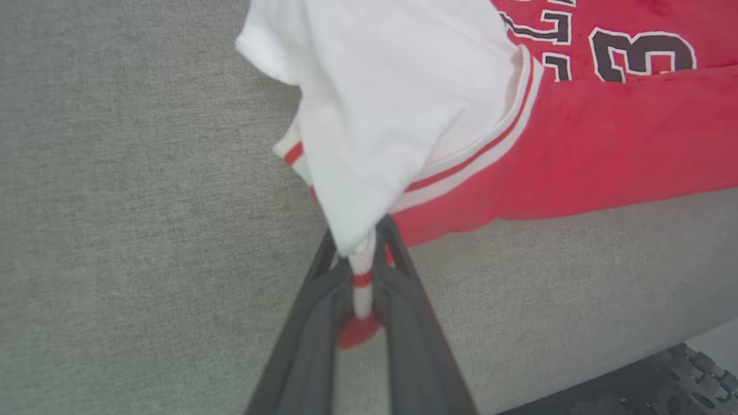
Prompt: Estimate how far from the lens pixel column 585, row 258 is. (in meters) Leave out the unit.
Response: 0.215

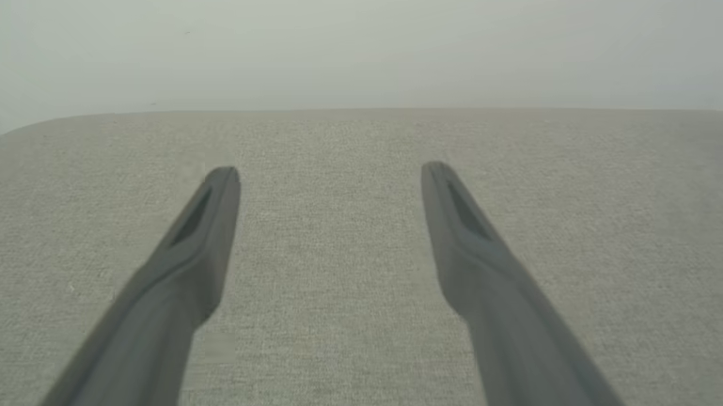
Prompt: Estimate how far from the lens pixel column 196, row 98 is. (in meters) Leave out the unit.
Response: 0.659

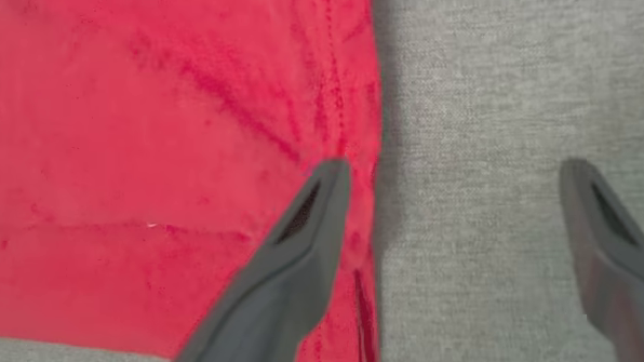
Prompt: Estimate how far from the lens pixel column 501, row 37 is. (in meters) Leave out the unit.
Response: 0.147

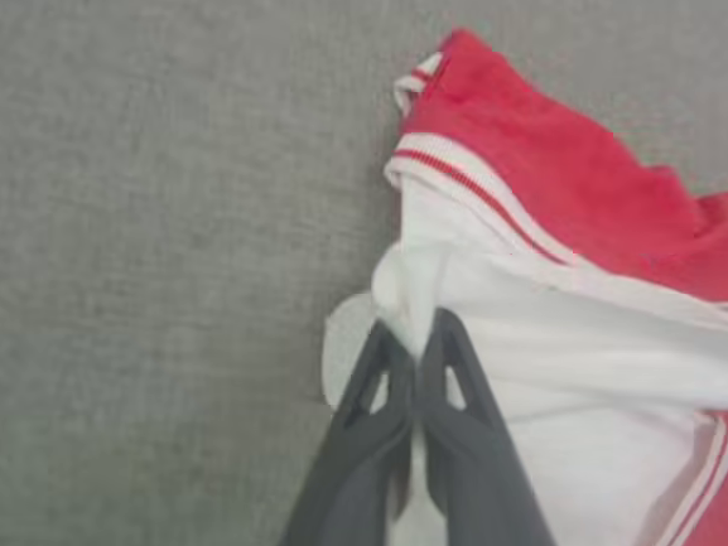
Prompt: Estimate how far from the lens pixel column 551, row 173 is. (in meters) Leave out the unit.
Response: 0.202

